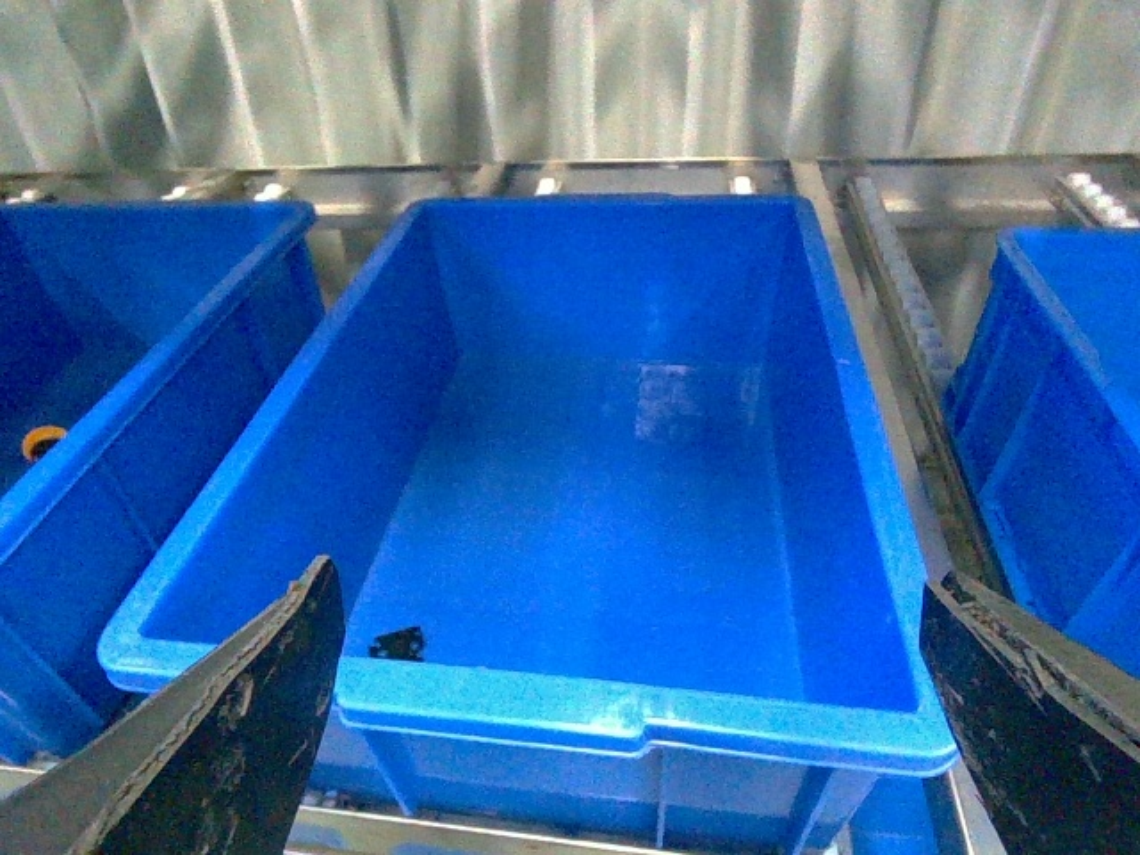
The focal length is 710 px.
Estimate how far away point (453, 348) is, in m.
0.750
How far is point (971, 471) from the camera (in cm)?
59.9
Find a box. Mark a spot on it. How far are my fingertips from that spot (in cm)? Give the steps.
Where the fingertips would meet: at (626, 595), depth: about 10.0 cm
Box: at (535, 693), depth: about 26.9 cm
Forward = object depth - fingertip depth = 26.9 - 10.0 = 16.9 cm
Right of the fingertips: about -2.1 cm
Down from the fingertips: about 7.5 cm
Straight-line distance = sqrt(forward^2 + right^2 + down^2) = sqrt(16.9^2 + (-2.1)^2 + 7.5^2) = 18.6 cm
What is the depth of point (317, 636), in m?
0.090
